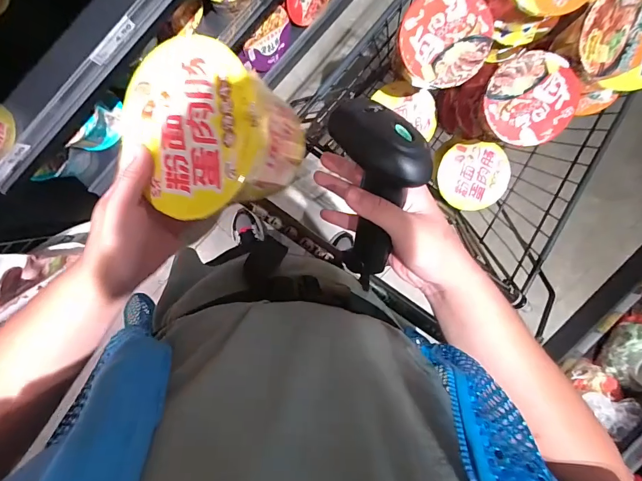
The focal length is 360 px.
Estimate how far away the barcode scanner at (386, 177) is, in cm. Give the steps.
Opposite edges: (342, 101), (368, 288)
Actual size ~ 17.1 cm
Apparent size = sqrt((368 - 342)**2 + (288 - 101)**2) = 189 px
Depth = focal length * actual size / apparent size = 360 * 17.1 / 189 = 32.6 cm
